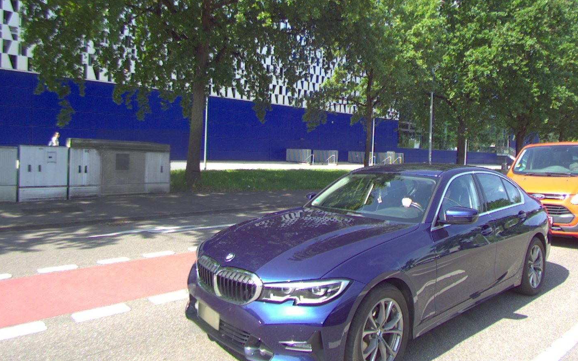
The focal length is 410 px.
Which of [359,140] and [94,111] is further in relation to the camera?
[359,140]

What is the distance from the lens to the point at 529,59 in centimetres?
2537

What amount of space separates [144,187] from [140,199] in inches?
28.2

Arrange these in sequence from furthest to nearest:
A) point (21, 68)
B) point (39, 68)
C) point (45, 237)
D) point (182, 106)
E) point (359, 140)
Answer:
point (359, 140) → point (21, 68) → point (182, 106) → point (39, 68) → point (45, 237)

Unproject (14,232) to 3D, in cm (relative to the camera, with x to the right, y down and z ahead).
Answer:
(-532, 96, 802)

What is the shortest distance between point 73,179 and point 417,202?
10567 millimetres

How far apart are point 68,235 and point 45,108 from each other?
19.5 meters

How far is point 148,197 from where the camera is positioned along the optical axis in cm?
1247

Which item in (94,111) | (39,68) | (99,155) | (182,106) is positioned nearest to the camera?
(99,155)

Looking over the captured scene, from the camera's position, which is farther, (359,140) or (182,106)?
(359,140)

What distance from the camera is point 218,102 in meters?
30.8

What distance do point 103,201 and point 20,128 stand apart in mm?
15546

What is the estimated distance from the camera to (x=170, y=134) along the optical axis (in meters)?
28.7

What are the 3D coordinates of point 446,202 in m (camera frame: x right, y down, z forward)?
(1.61, 0.22, 4.15)

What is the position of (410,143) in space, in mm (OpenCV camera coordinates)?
(14202, -4218, 47309)

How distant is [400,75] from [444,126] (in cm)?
923

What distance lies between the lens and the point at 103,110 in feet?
84.3

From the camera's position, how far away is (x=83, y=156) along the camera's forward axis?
11.8m

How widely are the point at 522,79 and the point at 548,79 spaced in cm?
183

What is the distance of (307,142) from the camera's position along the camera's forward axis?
3704 centimetres

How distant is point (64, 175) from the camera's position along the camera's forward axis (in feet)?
37.7

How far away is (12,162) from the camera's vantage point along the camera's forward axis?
1070 cm

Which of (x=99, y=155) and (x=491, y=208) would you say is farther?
(x=99, y=155)
